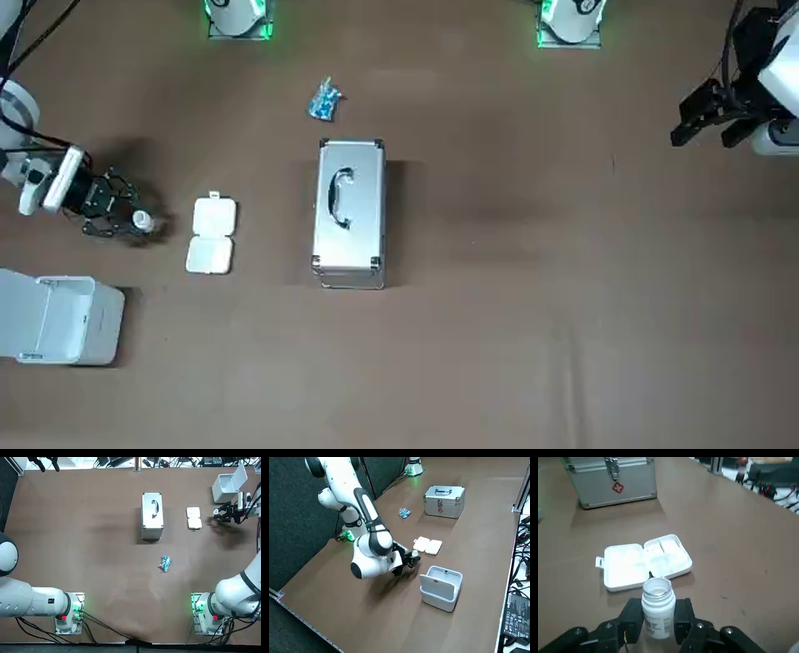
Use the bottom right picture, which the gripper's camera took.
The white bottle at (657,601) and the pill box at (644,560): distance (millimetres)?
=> Approx. 186mm
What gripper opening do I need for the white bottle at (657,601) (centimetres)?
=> Approx. 3cm
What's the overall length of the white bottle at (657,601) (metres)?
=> Approx. 0.06m
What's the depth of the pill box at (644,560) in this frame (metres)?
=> Approx. 0.30m
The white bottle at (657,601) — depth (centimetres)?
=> Approx. 12cm
